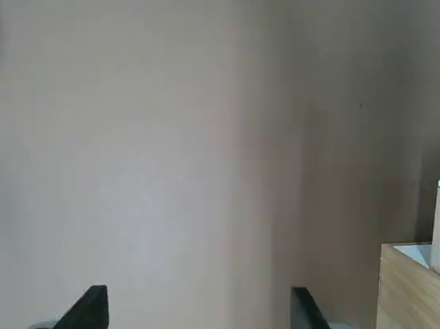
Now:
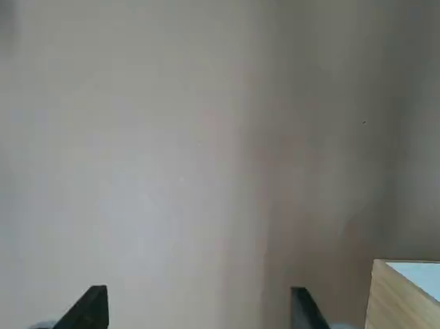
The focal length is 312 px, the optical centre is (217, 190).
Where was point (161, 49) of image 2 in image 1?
[151, 44]
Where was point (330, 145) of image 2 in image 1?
[329, 130]
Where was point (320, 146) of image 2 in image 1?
[320, 132]
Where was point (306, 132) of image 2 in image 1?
[304, 119]
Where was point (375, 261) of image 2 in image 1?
[383, 246]
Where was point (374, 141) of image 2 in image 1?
[375, 123]
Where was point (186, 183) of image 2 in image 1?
[185, 179]
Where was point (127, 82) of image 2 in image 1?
[119, 80]
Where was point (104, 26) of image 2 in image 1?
[91, 25]
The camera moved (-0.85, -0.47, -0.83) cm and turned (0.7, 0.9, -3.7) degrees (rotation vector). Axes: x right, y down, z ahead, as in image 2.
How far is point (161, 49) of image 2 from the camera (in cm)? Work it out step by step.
In image 1: (151, 44)
Lens distortion: small
With the camera's turn undone = (151, 44) rotated by (-0.7, -0.9, 3.7) degrees = (156, 44)
Shift in x = 156 - 161 = -5 px, too small to triangulate
Depth ~ 53.3 cm
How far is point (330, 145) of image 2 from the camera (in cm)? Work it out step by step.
In image 1: (329, 130)
Lens distortion: small
With the camera's turn undone = (329, 130) rotated by (-0.7, -0.9, 3.7) degrees = (327, 141)
Shift in y = 141 - 145 = -4 px, too small to triangulate
Depth ~ 56.7 cm
